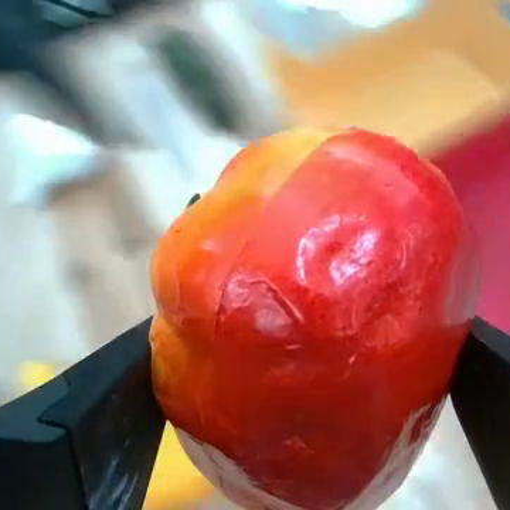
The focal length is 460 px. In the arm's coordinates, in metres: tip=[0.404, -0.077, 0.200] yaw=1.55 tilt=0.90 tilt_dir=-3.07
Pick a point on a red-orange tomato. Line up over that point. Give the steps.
Red-orange tomato: pixel (310, 312)
Where the gripper would land: (309, 335)
Error right in the picture: about 0.001 m
Error up in the picture: about -0.013 m, ignoring height (the point only appears above the landing spot because of the viewpoint)
Picture right, in the arm's axes = (cos(yaw), sin(yaw)) = (cos(1.55), sin(1.55)) = (0.021, 1.000)
Picture up, in the arm's axes = (-sin(yaw), cos(yaw)) = (-1.000, 0.021)
Move = error right * picture right + error up * picture up = 0.001 * (0.021, 1.000) + (-0.013) * (-1.000, 0.021) = (0.013, 0.001) m
New position = tip + move = (0.404, -0.077) + (0.013, 0.001) = (0.417, -0.076) m
Distance to move = sqrt(0.013^2 + 0.001^2) = 0.013 m
Lined up already (within 0.02 m)? 0.013 < 0.02, so yes
